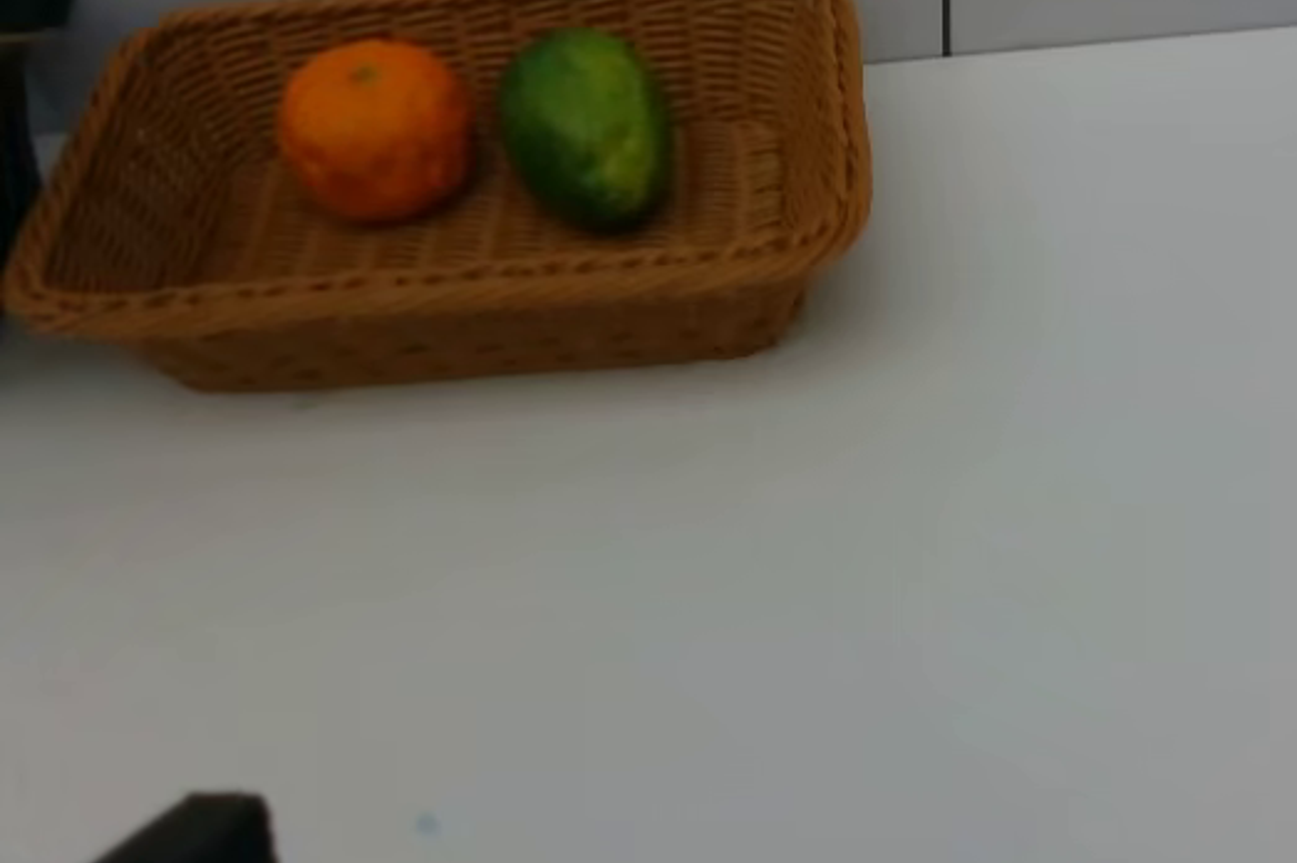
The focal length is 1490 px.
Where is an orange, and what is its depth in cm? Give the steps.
Position in the image: (378, 115)
Opposite edges: (278, 131), (469, 131)
Span in the image = 469 − 278 = 191 px
Actual span ≈ 7.2 cm
Distance from the camera = focal length × actual span / span in the image = 1490 × 7.2 / 191 = 56.2 cm
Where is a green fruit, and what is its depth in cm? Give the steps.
Position in the image: (586, 122)
Opposite edges: (585, 30), (585, 226)
Span in the image = 226 − 30 = 196 px
Actual span ≈ 7.6 cm
Distance from the camera = focal length × actual span / span in the image = 1490 × 7.6 / 196 = 57.8 cm
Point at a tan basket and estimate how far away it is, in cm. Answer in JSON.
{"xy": [174, 246], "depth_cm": 58.7}
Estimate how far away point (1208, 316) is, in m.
0.533
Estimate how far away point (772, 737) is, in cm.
42.4
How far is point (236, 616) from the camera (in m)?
0.473
